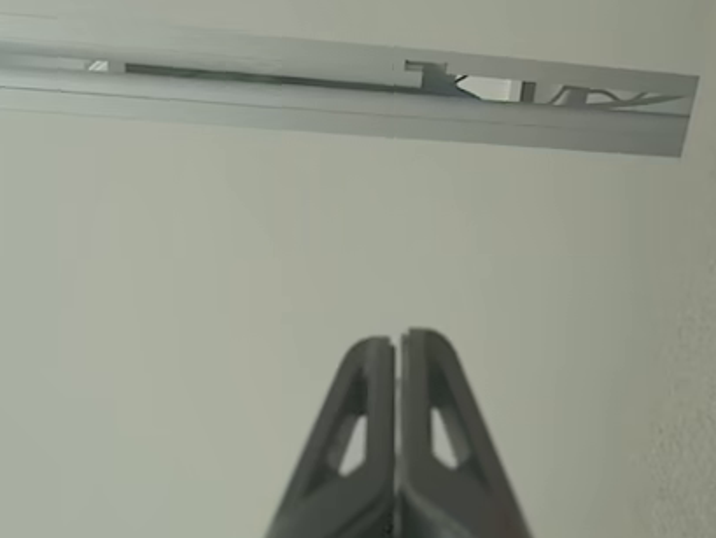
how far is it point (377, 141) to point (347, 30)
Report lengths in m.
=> ~0.09 m
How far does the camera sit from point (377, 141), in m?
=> ~0.73 m
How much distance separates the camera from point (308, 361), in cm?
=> ~79 cm
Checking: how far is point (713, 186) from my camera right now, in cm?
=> ~35 cm
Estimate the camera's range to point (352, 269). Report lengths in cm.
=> ~76 cm
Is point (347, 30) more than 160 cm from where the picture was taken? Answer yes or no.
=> no
